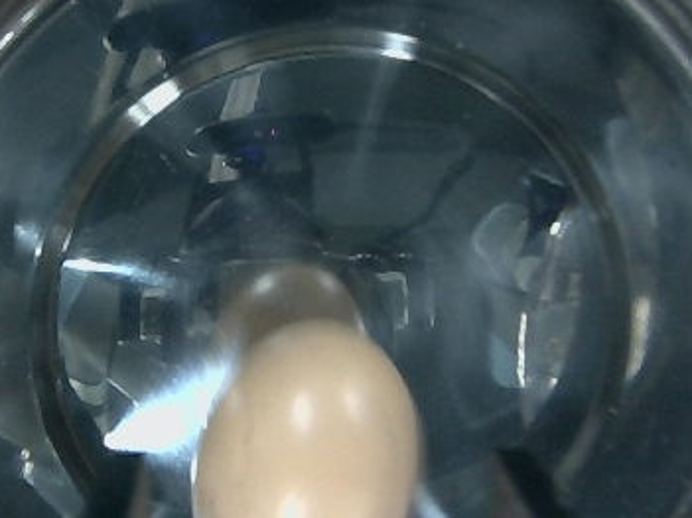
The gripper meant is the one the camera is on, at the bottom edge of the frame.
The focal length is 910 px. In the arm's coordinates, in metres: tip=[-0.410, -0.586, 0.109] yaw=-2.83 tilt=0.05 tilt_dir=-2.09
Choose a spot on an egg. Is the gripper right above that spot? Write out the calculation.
Egg: pixel (310, 444)
Where the gripper would land: (314, 503)
Error right in the image ≈ -0.002 m
Error up in the image ≈ 0.014 m
Image right, in the arm's axes = (cos(yaw), sin(yaw)) = (cos(-2.83), sin(-2.83)) = (-0.952, -0.307)
Image up, in the arm's axes = (-sin(yaw), cos(yaw)) = (0.307, -0.952)
Move = error right × image right + error up × image up = -0.002 × (-0.952, -0.307) + 0.014 × (0.307, -0.952) = (0.006, -0.013) m
Goal = tip + move = (-0.410, -0.586) + (0.006, -0.013) = (-0.404, -0.599) m
Distance to move = √(0.006² + (-0.013)²) = 0.014 m
Lined up (within 0.02 m)? 0.014 < 0.02, so yes
